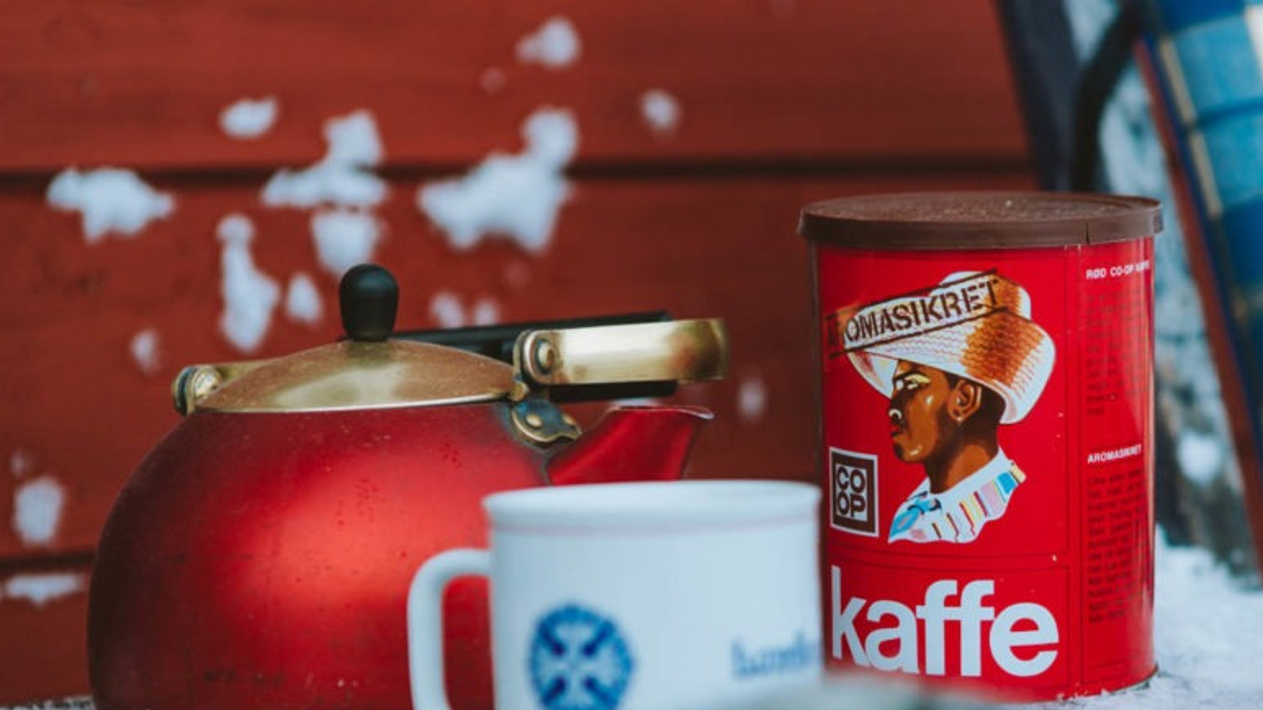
The overall length of the brown tin lid at column 979, row 218 works out to 10.9 cm.
The estimated width of the metal coffee can at column 988, row 439 is 9.8 cm.
The object referred to as the kettle lid at column 349, row 367 is roughly 9.8 cm long.
At full length, the metal coffee can at column 988, row 439 measures close to 15.1 cm.
By my estimate, the metal coffee can at column 988, row 439 is 83.2 cm from the camera.
